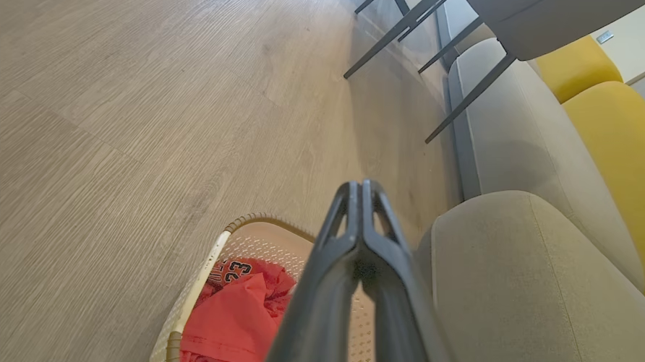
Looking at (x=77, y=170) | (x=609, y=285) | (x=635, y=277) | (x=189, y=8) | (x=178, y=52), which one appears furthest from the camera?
(x=635, y=277)

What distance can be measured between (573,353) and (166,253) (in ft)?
1.916

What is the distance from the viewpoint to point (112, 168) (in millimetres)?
552

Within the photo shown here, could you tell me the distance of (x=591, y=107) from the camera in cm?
161.7

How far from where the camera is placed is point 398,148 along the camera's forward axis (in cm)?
109.6

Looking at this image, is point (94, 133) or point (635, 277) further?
point (635, 277)

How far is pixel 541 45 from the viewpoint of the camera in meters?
0.909

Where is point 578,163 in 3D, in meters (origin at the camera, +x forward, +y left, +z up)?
(1.080, -0.855, 0.053)

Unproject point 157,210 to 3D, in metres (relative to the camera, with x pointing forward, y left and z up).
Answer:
(0.562, 0.241, -0.042)

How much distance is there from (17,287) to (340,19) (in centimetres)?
119.7

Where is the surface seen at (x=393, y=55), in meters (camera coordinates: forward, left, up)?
(1.441, -0.297, 0.537)

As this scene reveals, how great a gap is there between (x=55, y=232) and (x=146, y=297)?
133 millimetres

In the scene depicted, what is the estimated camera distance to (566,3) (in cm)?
78.1

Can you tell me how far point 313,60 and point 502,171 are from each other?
0.677 m

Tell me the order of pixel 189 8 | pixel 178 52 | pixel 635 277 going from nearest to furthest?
pixel 178 52, pixel 189 8, pixel 635 277

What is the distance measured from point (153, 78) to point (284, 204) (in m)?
0.334

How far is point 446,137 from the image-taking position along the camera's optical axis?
4.501 feet

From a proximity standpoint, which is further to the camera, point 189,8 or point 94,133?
point 189,8

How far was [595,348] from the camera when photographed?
18.39 inches

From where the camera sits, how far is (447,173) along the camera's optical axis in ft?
4.020

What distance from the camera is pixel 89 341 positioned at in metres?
0.441

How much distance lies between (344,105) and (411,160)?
0.282 metres

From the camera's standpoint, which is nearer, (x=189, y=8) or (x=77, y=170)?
(x=77, y=170)
